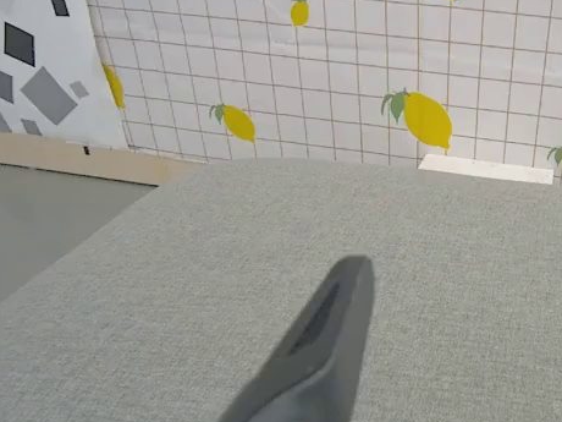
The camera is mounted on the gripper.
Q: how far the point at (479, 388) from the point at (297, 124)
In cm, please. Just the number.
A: 74.0
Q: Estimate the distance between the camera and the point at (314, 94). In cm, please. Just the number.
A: 91.9
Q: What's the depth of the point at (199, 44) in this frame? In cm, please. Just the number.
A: 96.1
